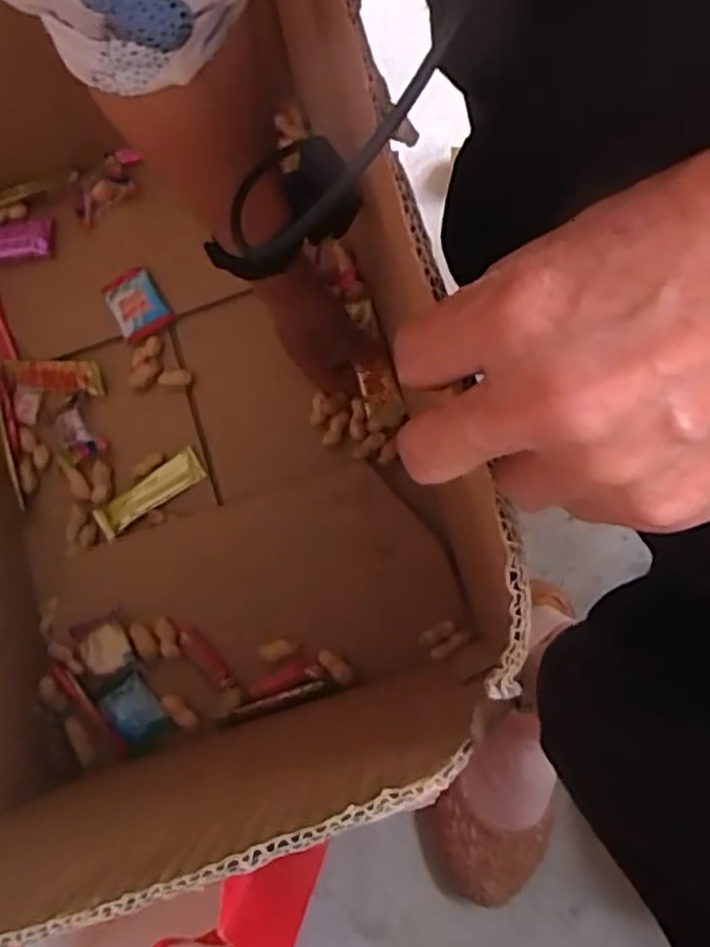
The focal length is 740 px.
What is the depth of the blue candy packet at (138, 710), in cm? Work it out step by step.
Edges: (106, 678), (151, 745)
Real span ~ 6.5 cm
Apparent span = sqrt((151 - 106)**2 + (745 - 678)**2) = 81 px
Distance = focal length * real span / apparent span = 740 * 6.5 / 81 = 59.4 cm
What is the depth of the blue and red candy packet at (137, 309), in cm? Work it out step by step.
Edges: (121, 276), (153, 334)
Real span ~ 6.0 cm
Apparent span = sqrt((153 - 121)**2 + (334 - 276)**2) = 66 px
Distance = focal length * real span / apparent span = 740 * 6.0 / 66 = 67.3 cm
